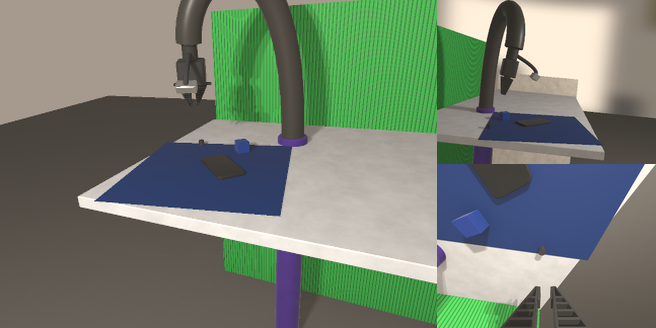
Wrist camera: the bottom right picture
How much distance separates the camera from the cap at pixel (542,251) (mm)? The depth is 227 mm.
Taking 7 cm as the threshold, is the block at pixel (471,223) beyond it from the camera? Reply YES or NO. YES
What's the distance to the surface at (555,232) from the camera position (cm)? The depth is 21.8 cm.
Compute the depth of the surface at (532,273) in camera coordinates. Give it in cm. I'd say 29.8 cm.
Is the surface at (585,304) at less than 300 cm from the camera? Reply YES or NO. YES
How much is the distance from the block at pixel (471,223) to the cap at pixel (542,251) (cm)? About 13.7 cm.
